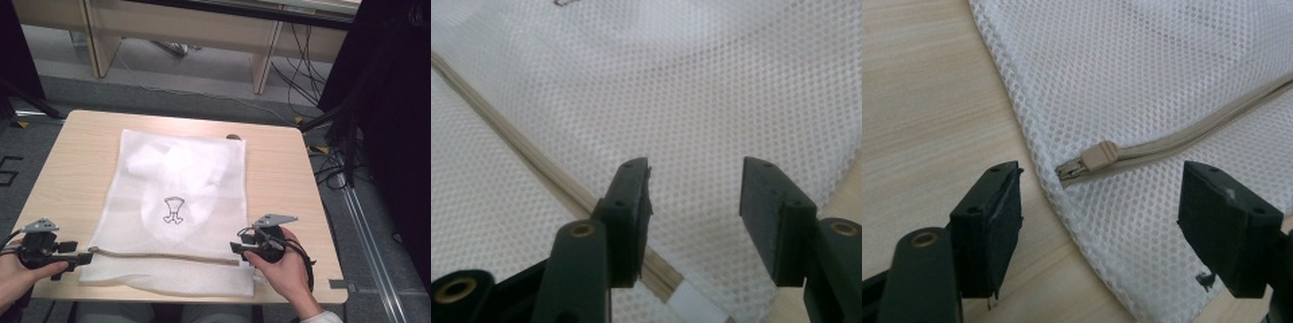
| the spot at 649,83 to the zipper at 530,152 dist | 9 cm |
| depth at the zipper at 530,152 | 19 cm |
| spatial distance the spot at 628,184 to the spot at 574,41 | 18 cm |
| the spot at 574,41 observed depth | 23 cm |
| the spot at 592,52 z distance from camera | 22 cm |
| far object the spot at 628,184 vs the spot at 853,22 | The spot at 853,22 |
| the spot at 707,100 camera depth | 18 cm |
